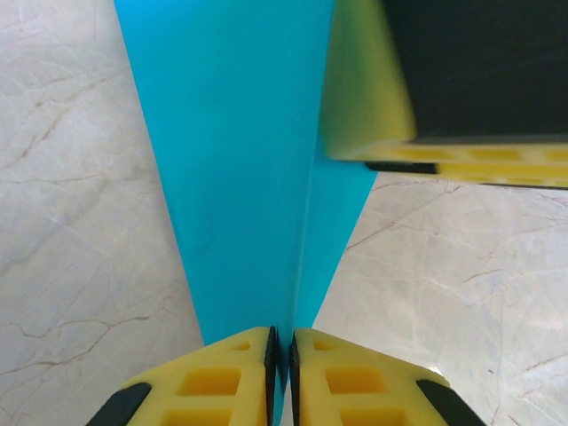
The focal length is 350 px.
Query: From the camera, how far is the paper at (240, 177)?
a. 1.3 cm
b. 5.8 cm
c. 2.7 cm
d. 12.4 cm
Result: d
Query: Give me the depth of the surface at (199, 199).
a. 7.3 cm
b. 4.5 cm
c. 19.7 cm
d. 12.0 cm
Result: d
Query: What's the distance to the surface at (418, 336) from the camera position?
a. 24.9 cm
b. 12.5 cm
Result: b
Query: Find the distance between the surface at (295, 228) and the camera.
a. 26.8 cm
b. 12.3 cm
Result: b
Query: depth of the surface at (381, 197)
a. 13.4 cm
b. 5.3 cm
c. 8.5 cm
Result: a
Query: How far from the camera would you say the surface at (109, 189) is?
a. 19.7 cm
b. 7.0 cm
c. 11.7 cm
d. 4.1 cm
Result: c
